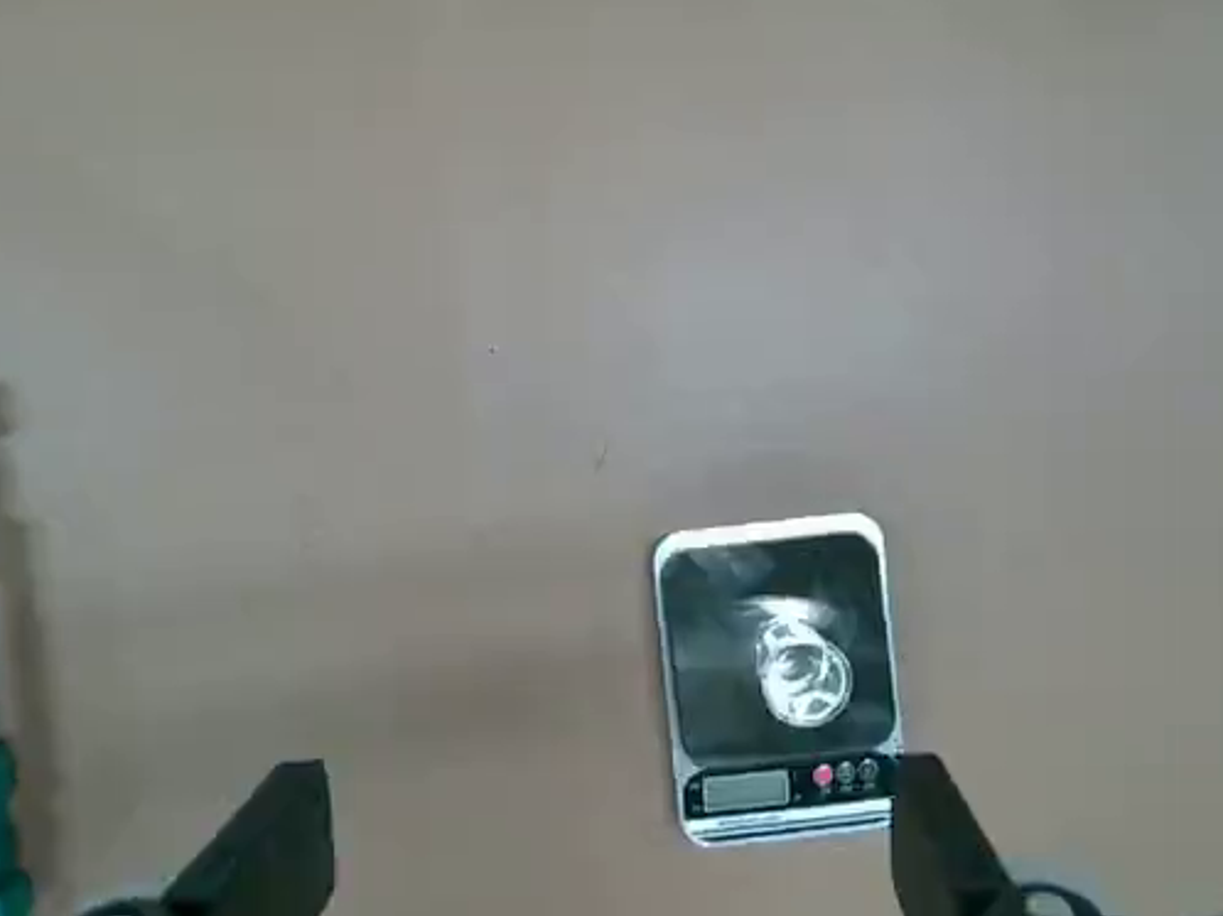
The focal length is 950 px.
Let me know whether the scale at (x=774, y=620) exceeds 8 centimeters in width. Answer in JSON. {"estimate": true}
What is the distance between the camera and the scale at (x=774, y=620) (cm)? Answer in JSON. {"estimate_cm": 59.1}
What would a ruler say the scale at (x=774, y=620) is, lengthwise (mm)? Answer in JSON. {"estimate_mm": 201}
